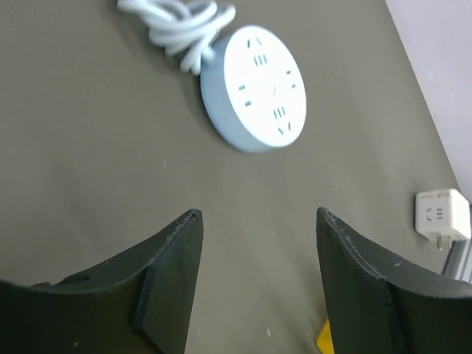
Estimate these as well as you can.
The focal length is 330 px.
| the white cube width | 71 millimetres |
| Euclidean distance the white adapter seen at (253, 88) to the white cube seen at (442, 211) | 342 millimetres |
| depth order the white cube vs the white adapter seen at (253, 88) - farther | the white cube |
